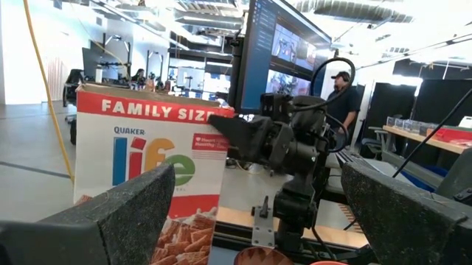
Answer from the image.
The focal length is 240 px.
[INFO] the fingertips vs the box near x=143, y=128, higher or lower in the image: lower
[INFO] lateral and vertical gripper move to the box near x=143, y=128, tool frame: left: 13.1 centimeters / down: 4.0 centimeters
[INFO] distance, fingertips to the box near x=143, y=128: 23.4 centimeters
